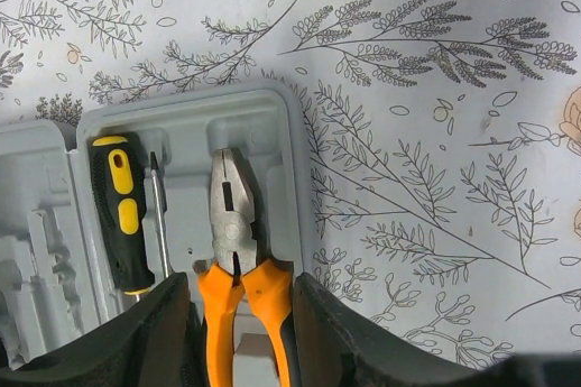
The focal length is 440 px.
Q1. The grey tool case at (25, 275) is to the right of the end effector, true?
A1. Nope

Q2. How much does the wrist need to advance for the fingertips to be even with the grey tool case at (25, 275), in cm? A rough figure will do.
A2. The grey tool case at (25, 275): 7 cm.

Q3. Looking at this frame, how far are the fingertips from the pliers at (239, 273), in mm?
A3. About 63 mm straight-line.

